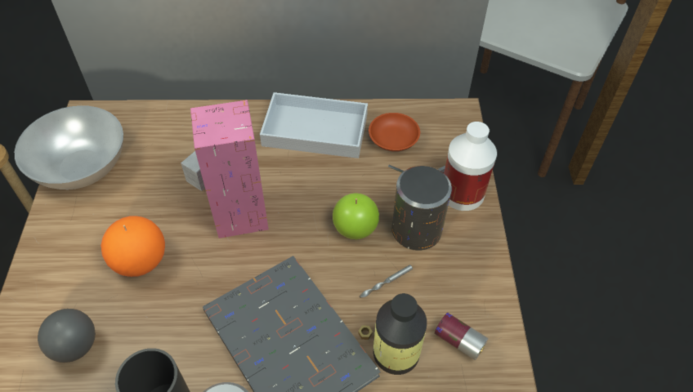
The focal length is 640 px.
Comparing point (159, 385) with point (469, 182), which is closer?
point (159, 385)

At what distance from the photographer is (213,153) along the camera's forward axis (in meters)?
0.794

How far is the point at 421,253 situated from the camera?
92.4cm

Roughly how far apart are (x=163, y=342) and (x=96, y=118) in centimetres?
40.5

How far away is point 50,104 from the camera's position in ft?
7.786

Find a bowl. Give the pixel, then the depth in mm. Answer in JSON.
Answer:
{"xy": [394, 131], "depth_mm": 1064}

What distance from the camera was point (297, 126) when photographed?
1071 millimetres

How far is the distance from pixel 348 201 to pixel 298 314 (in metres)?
0.173

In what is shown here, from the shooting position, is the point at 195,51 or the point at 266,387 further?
the point at 195,51

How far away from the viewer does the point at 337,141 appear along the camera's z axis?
105.1cm

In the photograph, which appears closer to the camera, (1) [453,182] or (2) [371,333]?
(2) [371,333]

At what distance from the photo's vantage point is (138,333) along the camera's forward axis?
844mm

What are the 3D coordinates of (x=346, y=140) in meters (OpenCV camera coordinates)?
(-0.001, -0.092, 1.054)

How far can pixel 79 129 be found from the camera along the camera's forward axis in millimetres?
1037

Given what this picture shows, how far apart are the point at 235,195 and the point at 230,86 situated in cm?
42.2

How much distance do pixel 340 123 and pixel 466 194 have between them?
0.260 meters

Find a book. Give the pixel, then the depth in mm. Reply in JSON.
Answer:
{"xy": [289, 335], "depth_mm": 829}

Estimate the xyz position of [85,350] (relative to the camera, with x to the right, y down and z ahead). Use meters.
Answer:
(-0.325, 0.192, 0.797)

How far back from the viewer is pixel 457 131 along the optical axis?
1.071 metres

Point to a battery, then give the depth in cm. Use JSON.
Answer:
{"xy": [461, 336], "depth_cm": 81.2}

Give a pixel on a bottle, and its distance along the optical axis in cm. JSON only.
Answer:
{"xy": [470, 167], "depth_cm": 89.3}
